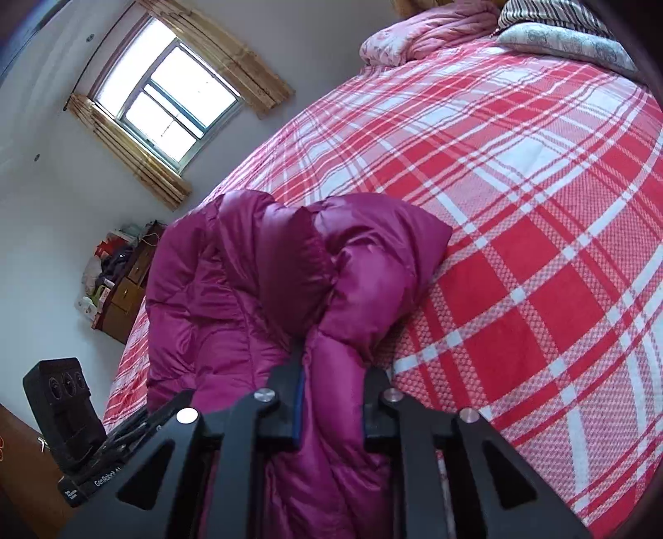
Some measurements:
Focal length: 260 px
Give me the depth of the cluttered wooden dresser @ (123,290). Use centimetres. It's roughly 162.0 cm from the lens.
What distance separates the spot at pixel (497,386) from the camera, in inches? That's 3.2 in.
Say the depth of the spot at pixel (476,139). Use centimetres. Roughly 17.2 cm from the viewpoint.
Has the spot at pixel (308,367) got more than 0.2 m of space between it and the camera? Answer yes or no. no
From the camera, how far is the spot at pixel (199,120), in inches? The camera is 70.3 in from the spot at pixel (199,120).
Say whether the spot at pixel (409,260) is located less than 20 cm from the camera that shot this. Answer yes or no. yes
